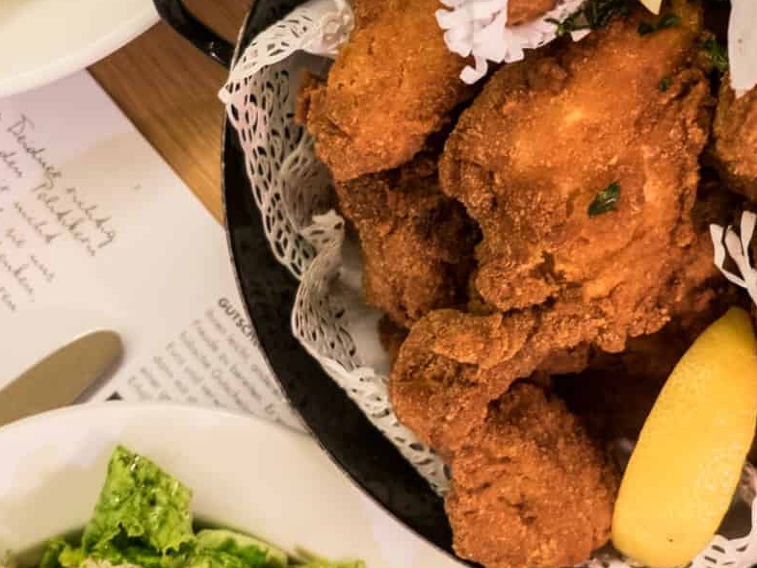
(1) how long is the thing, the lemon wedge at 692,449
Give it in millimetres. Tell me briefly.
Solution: Probably 77 millimetres.
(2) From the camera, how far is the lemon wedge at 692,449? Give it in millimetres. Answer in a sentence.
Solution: The depth is 442 millimetres.
